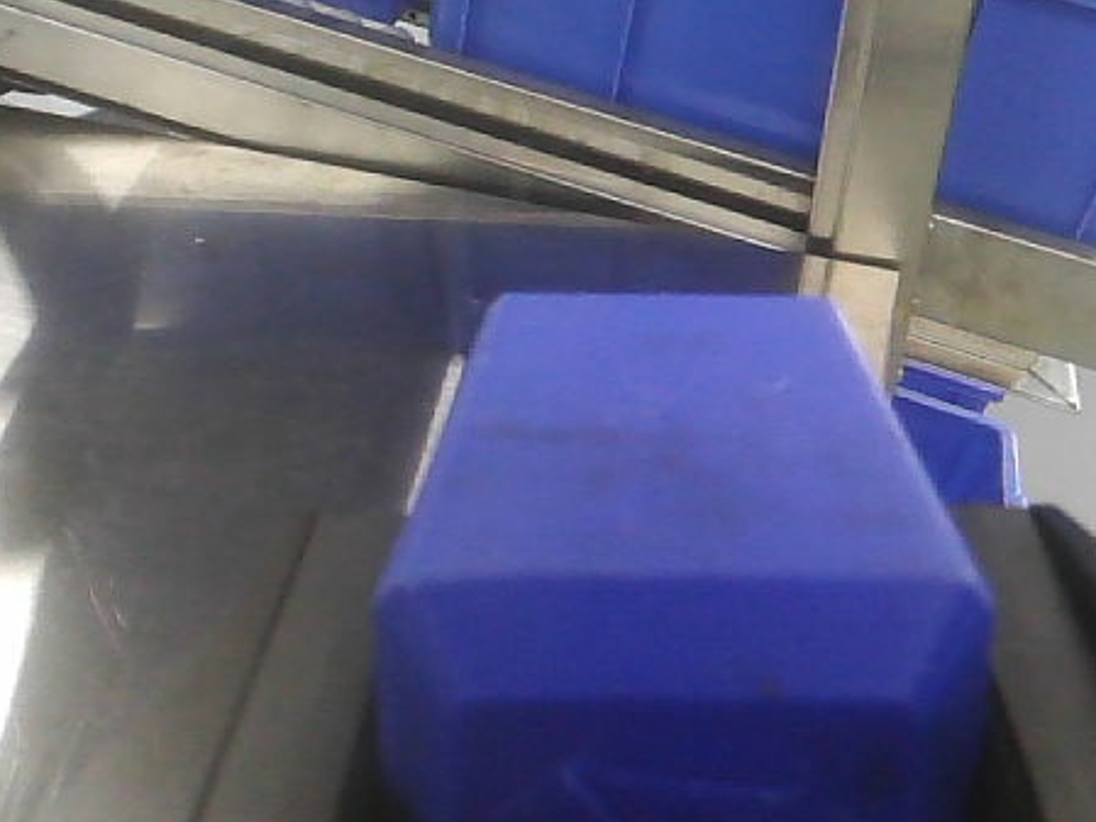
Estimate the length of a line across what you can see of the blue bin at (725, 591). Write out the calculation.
Real size ≈ 3.9 cm
Edges: (382, 591), (984, 591)
Apparent size = 984 - 382 = 602 px
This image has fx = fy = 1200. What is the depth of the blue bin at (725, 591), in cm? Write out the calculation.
Depth = focal length * real size / apparent size = 1200 * 3.9 / 602 = 7.8 cm
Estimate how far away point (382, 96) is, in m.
0.726
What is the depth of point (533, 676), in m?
0.075
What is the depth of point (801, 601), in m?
0.077
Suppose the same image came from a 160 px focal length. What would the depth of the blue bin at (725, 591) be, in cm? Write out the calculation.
Depth = focal length * real size / apparent size = 160 * 3.9 / 602 = 1.0 cm
